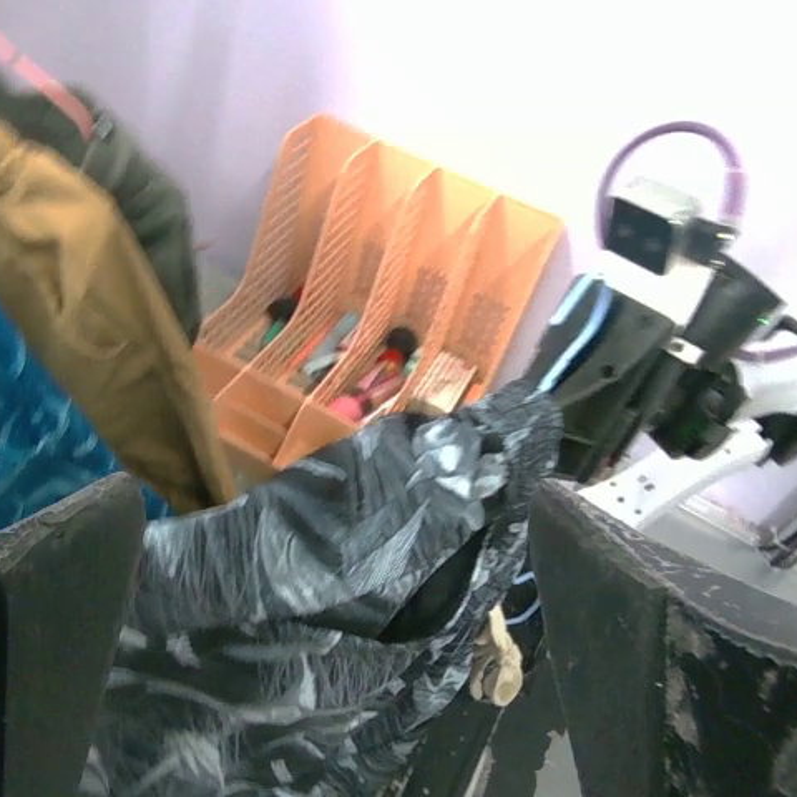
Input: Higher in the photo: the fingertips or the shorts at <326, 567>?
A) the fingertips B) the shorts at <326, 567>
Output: A)
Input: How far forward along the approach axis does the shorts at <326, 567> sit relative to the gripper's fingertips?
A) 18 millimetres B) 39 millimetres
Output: B)
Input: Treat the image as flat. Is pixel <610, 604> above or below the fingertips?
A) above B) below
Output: B)
